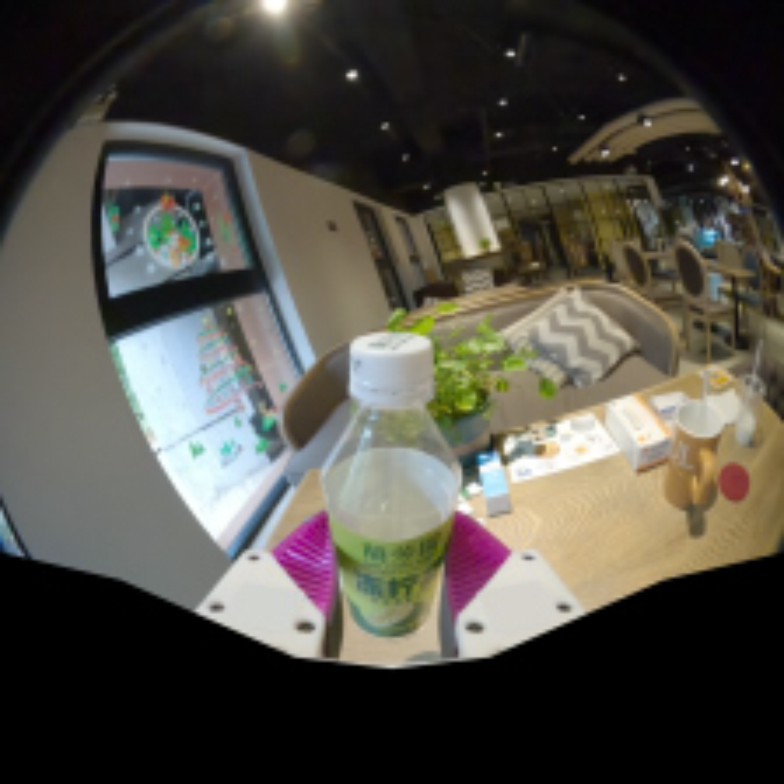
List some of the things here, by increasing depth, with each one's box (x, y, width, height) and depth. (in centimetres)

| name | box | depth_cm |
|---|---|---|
| white tissue box | [606, 396, 66, 76] | 36.7 |
| small blue box | [476, 452, 35, 66] | 45.7 |
| green potted plant | [388, 301, 168, 157] | 47.3 |
| white printed paper | [500, 413, 120, 70] | 50.0 |
| gray zigzag pillow | [528, 294, 112, 94] | 110.8 |
| gray sofa | [284, 280, 395, 206] | 148.0 |

